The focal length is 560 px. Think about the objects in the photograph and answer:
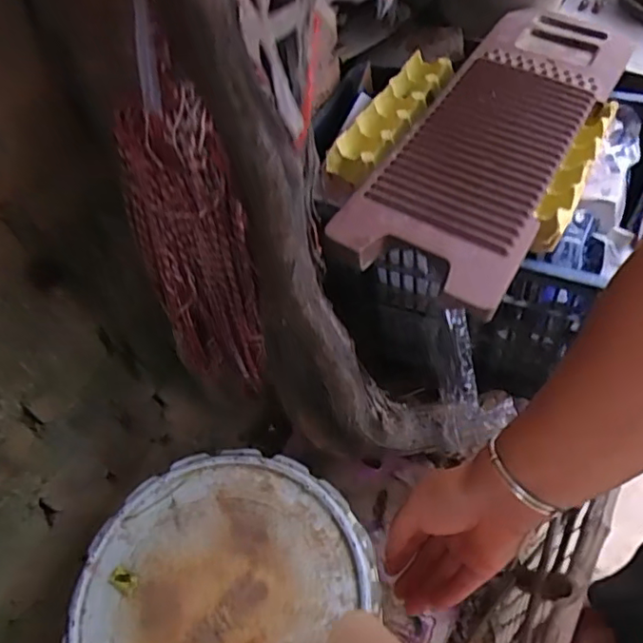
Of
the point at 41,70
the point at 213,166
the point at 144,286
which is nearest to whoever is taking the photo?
the point at 213,166

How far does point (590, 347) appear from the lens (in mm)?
306

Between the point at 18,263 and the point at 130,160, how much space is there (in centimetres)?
19.2

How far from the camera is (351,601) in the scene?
550 mm

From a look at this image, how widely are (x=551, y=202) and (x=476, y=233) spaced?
0.447ft

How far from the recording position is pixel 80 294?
0.660m

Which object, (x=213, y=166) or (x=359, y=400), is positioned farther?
(x=359, y=400)

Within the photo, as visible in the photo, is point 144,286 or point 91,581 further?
point 144,286

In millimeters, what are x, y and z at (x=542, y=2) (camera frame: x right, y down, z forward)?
(335, -484, 852)

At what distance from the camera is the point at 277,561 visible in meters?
0.576

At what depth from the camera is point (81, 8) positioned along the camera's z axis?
514 millimetres

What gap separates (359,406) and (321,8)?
0.403 meters

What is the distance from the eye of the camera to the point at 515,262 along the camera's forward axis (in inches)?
22.16

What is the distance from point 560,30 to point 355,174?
1.359ft

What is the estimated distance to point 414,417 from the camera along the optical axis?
71.2 centimetres

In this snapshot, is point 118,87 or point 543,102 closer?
point 118,87

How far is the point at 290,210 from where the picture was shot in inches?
17.13

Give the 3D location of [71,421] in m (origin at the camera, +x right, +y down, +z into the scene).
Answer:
(-0.303, 0.122, 0.675)

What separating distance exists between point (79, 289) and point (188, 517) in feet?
0.961

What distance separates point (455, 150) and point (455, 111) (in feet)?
0.250

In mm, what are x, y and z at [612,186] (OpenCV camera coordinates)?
(369, -171, 714)

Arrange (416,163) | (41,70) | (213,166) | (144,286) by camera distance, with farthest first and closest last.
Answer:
1. (144,286)
2. (416,163)
3. (41,70)
4. (213,166)

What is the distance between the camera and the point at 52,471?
0.674 m
